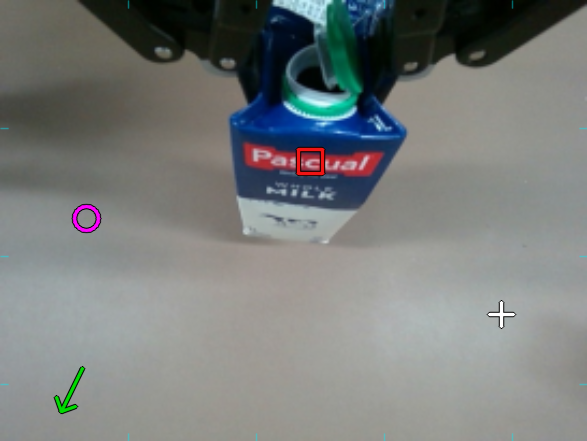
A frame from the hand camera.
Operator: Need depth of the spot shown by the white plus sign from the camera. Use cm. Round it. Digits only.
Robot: 41
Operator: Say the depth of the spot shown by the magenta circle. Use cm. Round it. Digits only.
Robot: 41
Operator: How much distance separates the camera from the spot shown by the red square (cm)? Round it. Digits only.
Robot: 15
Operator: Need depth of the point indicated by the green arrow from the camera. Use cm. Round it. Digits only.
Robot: 37
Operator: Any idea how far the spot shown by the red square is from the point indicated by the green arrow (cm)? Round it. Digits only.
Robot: 40
